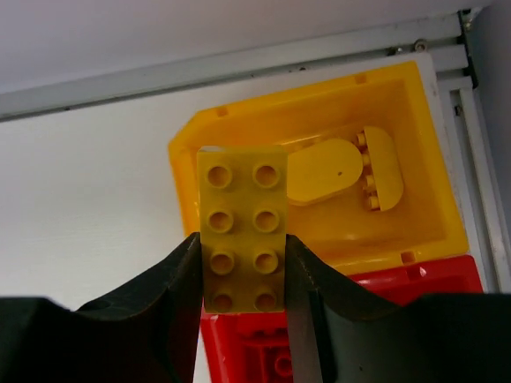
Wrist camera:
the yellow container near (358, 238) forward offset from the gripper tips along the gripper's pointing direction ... 7 cm
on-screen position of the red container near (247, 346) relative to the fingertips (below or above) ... below
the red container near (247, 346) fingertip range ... 13 cm
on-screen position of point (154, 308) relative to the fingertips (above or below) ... below
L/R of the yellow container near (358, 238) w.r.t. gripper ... right
